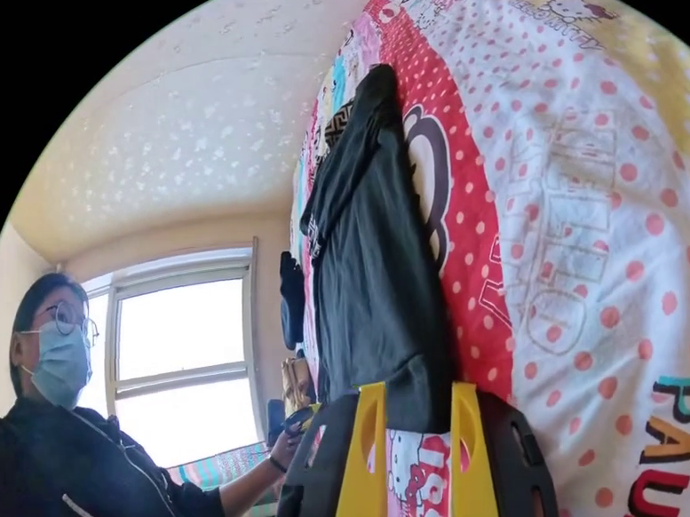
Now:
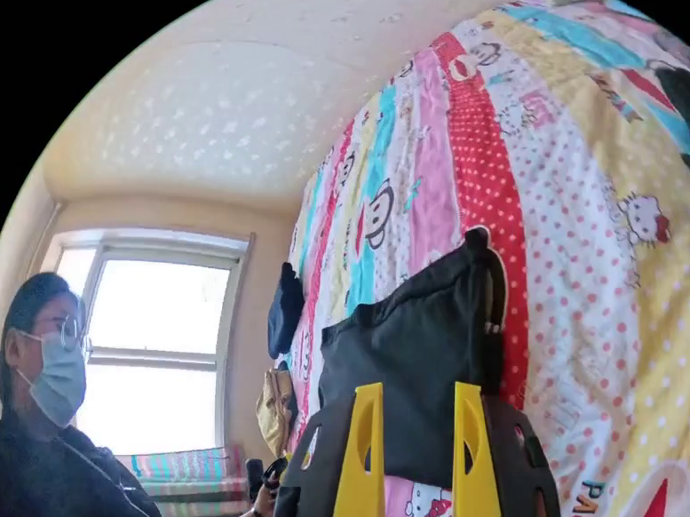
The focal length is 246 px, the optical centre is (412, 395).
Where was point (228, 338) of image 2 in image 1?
[252, 343]
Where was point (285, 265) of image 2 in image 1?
[283, 254]
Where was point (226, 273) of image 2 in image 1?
[239, 281]
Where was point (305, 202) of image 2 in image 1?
[295, 192]
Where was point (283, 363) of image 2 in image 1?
[300, 351]
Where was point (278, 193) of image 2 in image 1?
[269, 192]
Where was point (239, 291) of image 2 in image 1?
[253, 296]
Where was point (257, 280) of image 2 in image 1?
[269, 280]
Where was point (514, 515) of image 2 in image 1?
on the gripper
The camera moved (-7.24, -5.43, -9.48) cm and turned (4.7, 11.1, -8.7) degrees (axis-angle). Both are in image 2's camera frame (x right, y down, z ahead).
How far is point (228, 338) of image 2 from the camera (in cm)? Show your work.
In image 1: (252, 343)
Lens distortion: too large to triangulate
Depth ≈ 132.3 cm
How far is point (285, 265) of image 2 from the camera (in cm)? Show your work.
In image 1: (283, 254)
Lens distortion: too large to triangulate
Depth ≈ 92.1 cm
